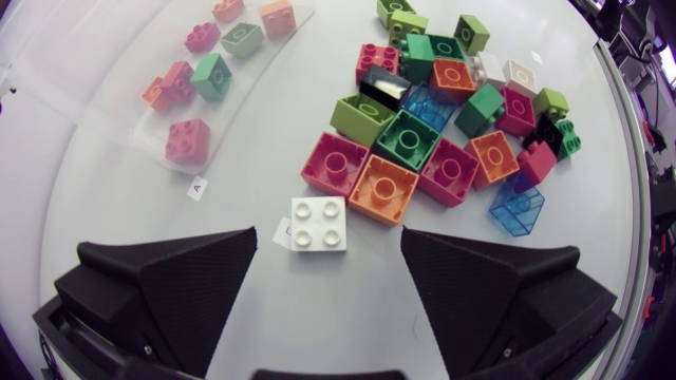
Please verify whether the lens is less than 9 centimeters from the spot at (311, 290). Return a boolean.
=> false
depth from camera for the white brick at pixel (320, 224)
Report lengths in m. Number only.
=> 0.133
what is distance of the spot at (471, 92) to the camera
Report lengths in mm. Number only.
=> 151
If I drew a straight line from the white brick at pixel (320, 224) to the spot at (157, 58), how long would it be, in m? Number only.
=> 0.147
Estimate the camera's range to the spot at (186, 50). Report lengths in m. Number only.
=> 0.112
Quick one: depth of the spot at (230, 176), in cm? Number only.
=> 17.1
